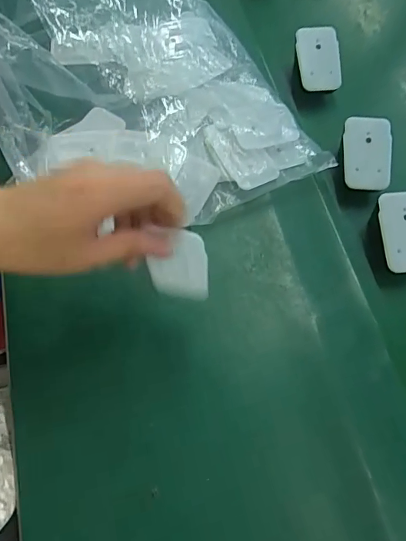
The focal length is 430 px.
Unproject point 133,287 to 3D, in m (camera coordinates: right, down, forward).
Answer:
(-0.058, 0.014, 0.357)

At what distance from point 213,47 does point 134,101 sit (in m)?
0.099

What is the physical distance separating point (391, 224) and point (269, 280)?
112 millimetres

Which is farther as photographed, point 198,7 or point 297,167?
point 198,7

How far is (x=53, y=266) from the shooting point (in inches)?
9.95

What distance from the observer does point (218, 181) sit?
401 millimetres

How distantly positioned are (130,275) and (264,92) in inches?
9.03

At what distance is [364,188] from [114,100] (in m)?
0.254

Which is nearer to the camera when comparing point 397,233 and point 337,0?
point 397,233

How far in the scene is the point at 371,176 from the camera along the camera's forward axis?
389mm

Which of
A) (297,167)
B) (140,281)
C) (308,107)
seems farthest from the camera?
(308,107)

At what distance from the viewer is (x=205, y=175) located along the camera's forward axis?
0.387 metres

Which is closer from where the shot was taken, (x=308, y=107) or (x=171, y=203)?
(x=171, y=203)

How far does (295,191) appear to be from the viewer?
39.9cm

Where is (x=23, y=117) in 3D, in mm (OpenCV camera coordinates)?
(-151, -129, 361)

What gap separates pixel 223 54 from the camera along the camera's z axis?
1.413 ft

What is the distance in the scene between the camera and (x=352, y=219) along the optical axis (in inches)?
15.62

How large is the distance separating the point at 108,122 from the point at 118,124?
0.41 inches

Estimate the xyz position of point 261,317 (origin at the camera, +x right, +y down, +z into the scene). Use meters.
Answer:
(0.049, 0.040, 0.362)

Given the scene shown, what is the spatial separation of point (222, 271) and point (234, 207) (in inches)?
2.80

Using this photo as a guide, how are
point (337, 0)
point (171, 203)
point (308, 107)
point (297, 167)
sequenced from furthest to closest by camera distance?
point (337, 0) > point (308, 107) > point (297, 167) > point (171, 203)

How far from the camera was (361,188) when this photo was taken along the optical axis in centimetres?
39.1

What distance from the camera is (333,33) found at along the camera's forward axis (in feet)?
1.387
